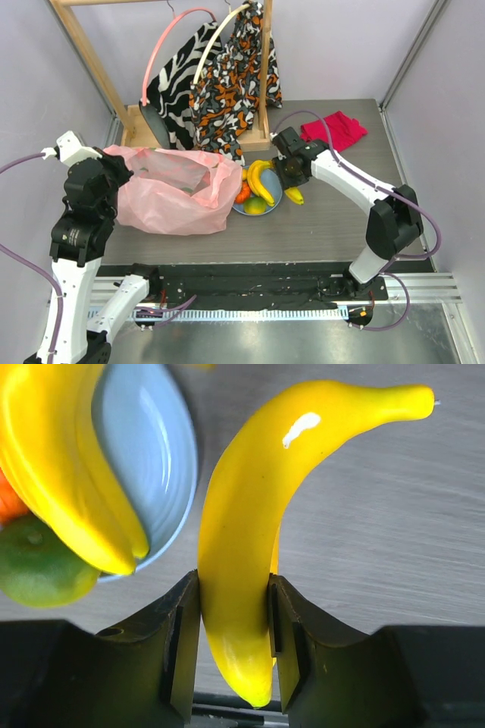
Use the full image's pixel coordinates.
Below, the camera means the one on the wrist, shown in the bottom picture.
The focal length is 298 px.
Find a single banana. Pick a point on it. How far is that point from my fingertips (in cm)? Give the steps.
Where the fingertips would meet: at (237, 581), depth ≈ 14.9 cm
Single banana: at (250, 516), depth ≈ 11.6 cm
Ahead = object depth − fingertip depth = 11.6 − 14.9 = -3.3 cm
Right of the fingertips ≈ 0.5 cm
Down from the fingertips ≈ -2.9 cm
Total distance = √(ahead² + right² + down²) = √((-3.3)² + 0.5² + (-2.9)²) = 4.4 cm
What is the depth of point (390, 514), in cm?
26.9
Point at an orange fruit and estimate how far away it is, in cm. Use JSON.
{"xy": [8, 500], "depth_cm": 19.3}
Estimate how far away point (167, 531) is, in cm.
24.1
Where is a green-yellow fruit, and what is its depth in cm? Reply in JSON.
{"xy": [38, 564], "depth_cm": 19.4}
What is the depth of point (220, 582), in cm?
12.5
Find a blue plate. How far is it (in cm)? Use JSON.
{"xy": [163, 448], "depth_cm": 23.0}
